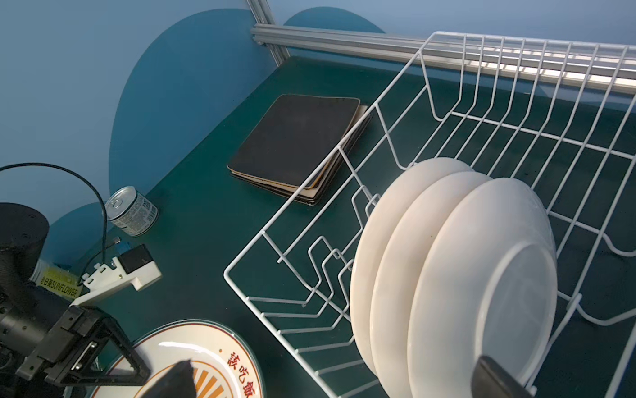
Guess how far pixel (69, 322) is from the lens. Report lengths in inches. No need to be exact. 12 inches.
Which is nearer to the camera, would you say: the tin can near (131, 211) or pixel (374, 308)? Pixel (374, 308).
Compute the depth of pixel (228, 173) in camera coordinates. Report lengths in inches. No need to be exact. 25 inches.
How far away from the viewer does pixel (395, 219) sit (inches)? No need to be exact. 9 inches.
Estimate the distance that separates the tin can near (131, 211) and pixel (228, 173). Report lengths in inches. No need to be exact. 8 inches.
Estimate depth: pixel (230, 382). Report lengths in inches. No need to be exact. 14 inches.
